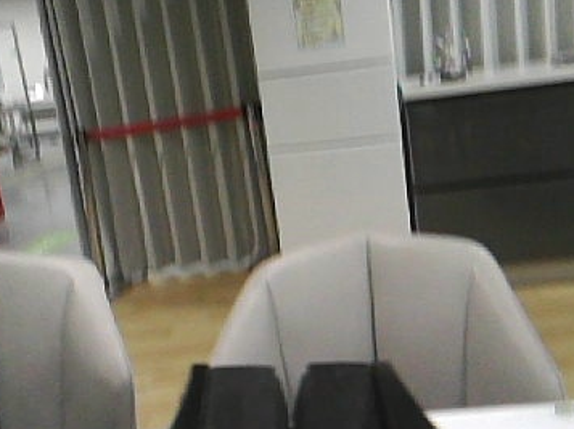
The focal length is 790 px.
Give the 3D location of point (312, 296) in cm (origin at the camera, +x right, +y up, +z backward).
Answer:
(3.7, -11.8, -113.4)

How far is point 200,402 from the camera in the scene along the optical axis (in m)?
0.10

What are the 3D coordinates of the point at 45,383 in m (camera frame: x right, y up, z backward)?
(-0.383, -0.268, -1.259)

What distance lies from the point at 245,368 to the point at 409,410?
0.02 metres

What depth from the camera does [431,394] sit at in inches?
43.18

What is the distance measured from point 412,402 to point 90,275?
48.75 inches

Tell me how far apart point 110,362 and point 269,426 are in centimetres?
113.2

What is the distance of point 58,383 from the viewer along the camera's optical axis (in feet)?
4.10

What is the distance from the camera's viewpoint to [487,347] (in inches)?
41.42

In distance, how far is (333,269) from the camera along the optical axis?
1.15m

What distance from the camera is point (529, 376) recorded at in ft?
3.27

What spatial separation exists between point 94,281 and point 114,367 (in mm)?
168

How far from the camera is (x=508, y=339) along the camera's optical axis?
102.8 cm

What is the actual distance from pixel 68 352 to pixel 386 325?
19.55 inches

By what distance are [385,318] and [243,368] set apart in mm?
1036

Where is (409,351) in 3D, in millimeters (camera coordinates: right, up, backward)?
(171, -191, -1109)

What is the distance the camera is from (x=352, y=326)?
1.13 meters

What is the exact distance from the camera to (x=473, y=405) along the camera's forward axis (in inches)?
41.99
